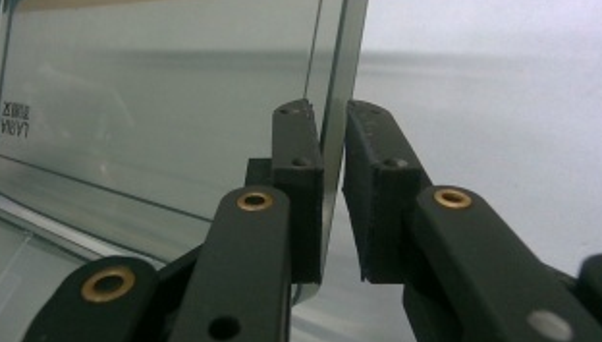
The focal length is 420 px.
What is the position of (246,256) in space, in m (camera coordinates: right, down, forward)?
(-0.008, 0.012, 0.061)

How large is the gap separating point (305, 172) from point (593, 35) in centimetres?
12.9

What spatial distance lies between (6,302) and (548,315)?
15.5cm

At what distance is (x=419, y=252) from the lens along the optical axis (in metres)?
0.074

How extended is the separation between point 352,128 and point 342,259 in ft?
0.188

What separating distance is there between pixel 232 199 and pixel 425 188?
0.035m

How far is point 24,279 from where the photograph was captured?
0.140 metres

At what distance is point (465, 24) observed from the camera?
168mm

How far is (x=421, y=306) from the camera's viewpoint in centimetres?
7.4

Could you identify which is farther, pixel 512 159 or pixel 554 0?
pixel 554 0

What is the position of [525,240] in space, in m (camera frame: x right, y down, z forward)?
(0.064, 0.020, 0.121)

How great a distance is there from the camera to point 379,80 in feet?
0.563

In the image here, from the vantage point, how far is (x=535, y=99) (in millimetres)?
140

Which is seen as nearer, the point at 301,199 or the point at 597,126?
the point at 301,199

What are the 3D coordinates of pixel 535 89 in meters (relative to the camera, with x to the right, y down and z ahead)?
(0.080, -0.028, 0.142)

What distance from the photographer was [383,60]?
0.176 m

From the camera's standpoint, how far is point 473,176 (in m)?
0.136

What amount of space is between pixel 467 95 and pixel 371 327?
87 mm

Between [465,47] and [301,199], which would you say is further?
[465,47]

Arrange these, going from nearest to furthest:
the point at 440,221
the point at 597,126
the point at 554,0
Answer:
1. the point at 440,221
2. the point at 597,126
3. the point at 554,0

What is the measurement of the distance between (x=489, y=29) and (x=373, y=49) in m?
0.047

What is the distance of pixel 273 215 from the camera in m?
0.070

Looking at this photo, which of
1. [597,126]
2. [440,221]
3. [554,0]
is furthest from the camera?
[554,0]
